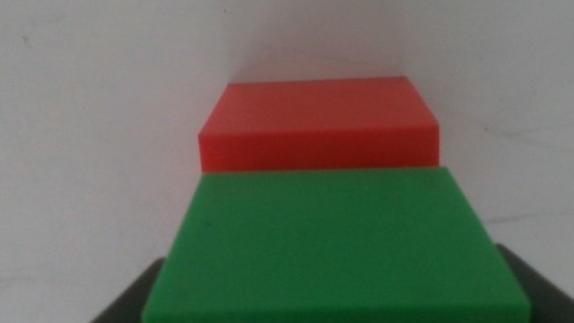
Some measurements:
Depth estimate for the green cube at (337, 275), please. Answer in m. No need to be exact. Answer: Around 0.09m.
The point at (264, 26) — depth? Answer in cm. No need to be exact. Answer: Around 17cm.
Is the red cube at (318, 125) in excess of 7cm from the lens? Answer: Yes.
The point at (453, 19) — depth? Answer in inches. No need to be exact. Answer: Around 7in.
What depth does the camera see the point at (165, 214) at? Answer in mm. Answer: Around 187mm.
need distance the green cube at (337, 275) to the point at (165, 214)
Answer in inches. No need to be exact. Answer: Around 4in.
